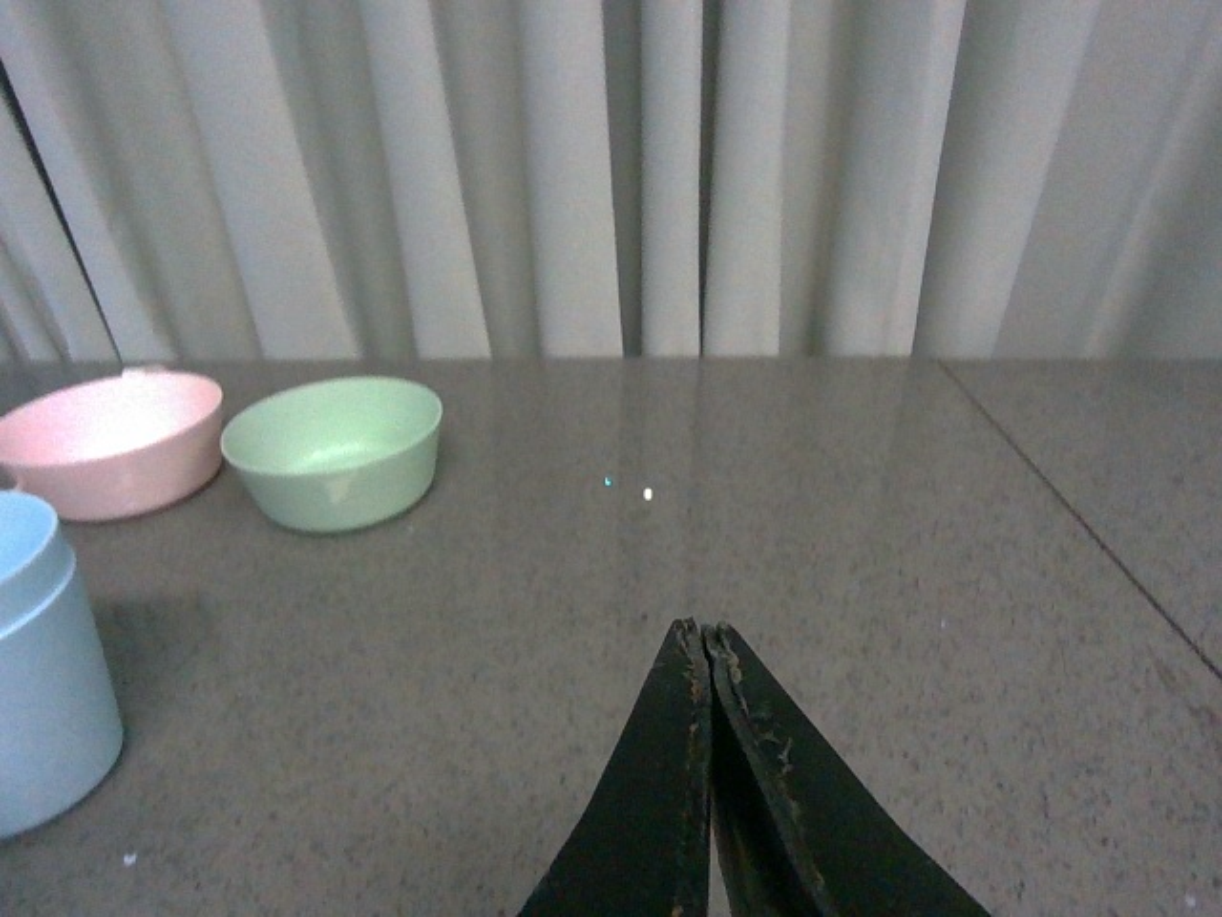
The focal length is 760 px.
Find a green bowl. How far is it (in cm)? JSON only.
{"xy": [294, 453], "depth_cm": 46.0}
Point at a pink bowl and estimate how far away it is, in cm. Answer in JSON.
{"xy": [149, 425], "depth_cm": 47.9}
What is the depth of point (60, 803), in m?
0.257
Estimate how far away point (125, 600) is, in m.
0.360
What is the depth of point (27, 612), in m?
0.227
